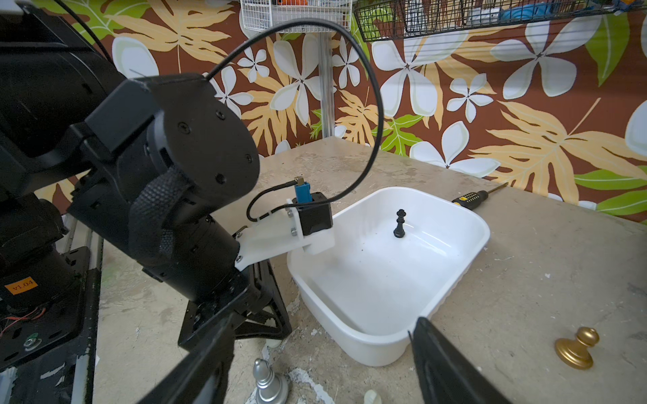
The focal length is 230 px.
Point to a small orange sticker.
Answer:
[21, 284]

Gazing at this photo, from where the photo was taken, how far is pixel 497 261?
323 millimetres

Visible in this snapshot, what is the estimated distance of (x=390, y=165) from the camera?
0.621 meters

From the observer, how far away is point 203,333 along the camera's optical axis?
0.532 feet

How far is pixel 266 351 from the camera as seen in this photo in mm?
246

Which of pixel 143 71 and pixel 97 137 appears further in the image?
pixel 143 71

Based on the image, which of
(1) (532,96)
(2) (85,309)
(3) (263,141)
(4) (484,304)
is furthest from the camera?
(3) (263,141)

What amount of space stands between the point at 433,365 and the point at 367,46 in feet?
2.554

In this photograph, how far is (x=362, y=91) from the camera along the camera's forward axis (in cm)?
74.9

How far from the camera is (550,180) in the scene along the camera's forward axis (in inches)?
18.30

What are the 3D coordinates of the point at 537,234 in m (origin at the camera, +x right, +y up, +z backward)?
(0.345, -0.050, -0.362)

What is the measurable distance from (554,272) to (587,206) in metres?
0.257

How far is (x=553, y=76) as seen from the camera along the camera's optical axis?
41.4 cm

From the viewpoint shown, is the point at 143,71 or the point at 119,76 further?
the point at 143,71

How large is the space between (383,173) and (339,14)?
42.2 centimetres

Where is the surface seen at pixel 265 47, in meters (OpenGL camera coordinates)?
(-0.168, 0.424, -0.670)

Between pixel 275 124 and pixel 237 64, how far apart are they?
0.199m

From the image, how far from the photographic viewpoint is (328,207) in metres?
0.206
